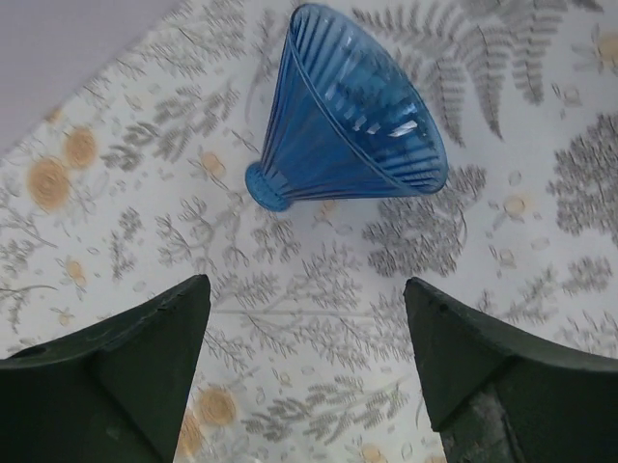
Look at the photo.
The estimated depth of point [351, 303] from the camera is 218 mm.
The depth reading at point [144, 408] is 91 mm.
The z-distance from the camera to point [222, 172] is 232 mm.
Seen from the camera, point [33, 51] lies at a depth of 258 mm.
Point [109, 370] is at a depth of 75 mm.
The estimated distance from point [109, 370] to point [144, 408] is 22 mm.
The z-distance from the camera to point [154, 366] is 96 mm.
